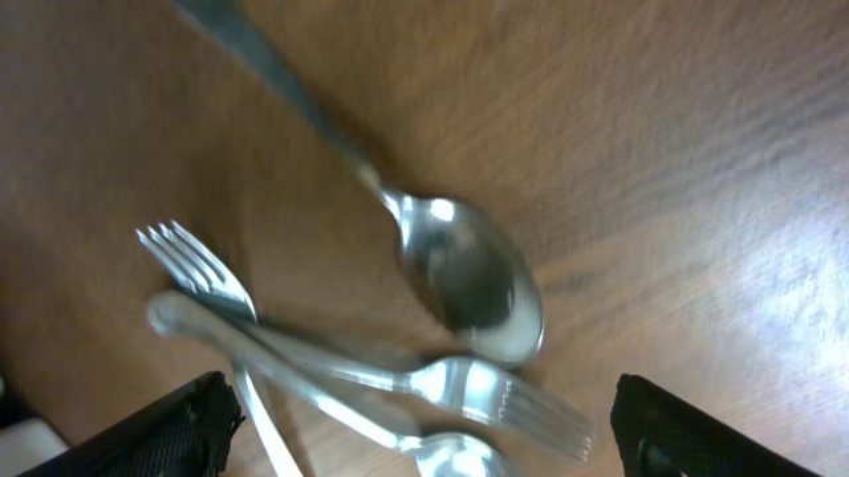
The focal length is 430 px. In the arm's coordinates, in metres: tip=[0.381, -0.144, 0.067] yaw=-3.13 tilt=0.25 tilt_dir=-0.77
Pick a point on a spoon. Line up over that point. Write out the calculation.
Spoon: at (464, 266)
Going straight down, the gripper lands at: (457, 278)
Error right in the image ≈ 0.003 m
Error up in the image ≈ 0.005 m
Image right, in the arm's axes = (cos(yaw), sin(yaw)) = (cos(-3.13), sin(-3.13)) = (-1.000, -0.012)
Image up, in the arm's axes = (-sin(yaw), cos(yaw)) = (0.012, -1.000)
Move = error right · image right + error up · image up = 0.003 · (-1.000, -0.012) + 0.005 · (0.012, -1.000) = (-0.003, -0.005) m
New position = tip + move = (0.381, -0.144) + (-0.003, -0.005) = (0.378, -0.149) m
Distance to move = √((-0.003)² + (-0.005)²) = 0.006 m
Lined up before the move (within 0.02 m)? 0.006 < 0.02, so yes
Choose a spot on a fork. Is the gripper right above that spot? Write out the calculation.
Fork: at (467, 386)
Going straight down, the gripper lands at: (457, 278)
Error right in the image ≈ 0.005 m
Error up in the image ≈ -0.048 m
Image right, in the arm's axes = (cos(yaw), sin(yaw)) = (cos(-3.13), sin(-3.13)) = (-1.000, -0.012)
Image up, in the arm's axes = (-sin(yaw), cos(yaw)) = (0.012, -1.000)
Move = error right · image right + error up · image up = 0.005 · (-1.000, -0.012) + (-0.048) · (0.012, -1.000) = (-0.006, 0.048) m
New position = tip + move = (0.381, -0.144) + (-0.006, 0.048) = (0.375, -0.096) m
Distance to move = √((-0.006)² + 0.048²) = 0.048 m
Lined up (within 0.02 m)? 0.048 ≥ 0.02, so no
